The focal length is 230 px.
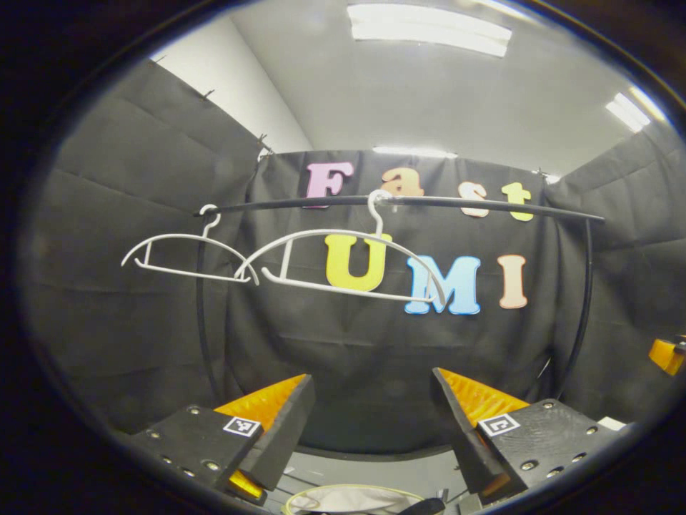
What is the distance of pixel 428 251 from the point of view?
0.996 meters

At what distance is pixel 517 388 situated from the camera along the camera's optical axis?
0.783m

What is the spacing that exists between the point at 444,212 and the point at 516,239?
428 millimetres

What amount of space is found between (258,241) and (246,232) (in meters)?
0.113

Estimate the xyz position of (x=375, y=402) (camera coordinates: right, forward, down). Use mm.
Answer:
(136, 923, 827)

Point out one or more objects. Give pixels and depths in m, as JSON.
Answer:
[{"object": "black metal rail", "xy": [485, 204], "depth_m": 0.334}]

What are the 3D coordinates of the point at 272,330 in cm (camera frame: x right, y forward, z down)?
(-36.1, 105.1, 41.0)

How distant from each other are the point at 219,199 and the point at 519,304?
175.1 centimetres

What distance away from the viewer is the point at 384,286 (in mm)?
1025

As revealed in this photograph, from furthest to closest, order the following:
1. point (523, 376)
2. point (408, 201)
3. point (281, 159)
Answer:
point (281, 159) > point (523, 376) > point (408, 201)

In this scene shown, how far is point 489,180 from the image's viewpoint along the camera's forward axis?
3.330ft

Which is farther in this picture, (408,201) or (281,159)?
(281,159)

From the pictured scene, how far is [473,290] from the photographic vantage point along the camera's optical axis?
92.5 cm

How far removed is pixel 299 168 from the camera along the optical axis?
1.284 meters

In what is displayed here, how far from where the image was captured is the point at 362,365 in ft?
3.154

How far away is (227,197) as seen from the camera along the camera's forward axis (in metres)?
1.208

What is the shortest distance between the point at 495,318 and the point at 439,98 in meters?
2.359
